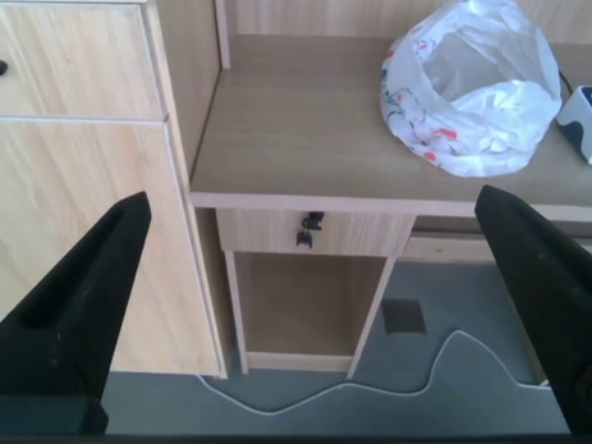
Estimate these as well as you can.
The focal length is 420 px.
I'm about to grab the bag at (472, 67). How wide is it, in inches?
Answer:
I'd put it at 9.2 in.
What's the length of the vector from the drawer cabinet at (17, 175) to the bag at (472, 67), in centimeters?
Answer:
About 67.0 cm apart.
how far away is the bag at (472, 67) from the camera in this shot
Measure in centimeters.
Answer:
It's 65.2 cm away.
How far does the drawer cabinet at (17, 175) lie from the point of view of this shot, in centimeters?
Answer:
Close to 51.0 cm.
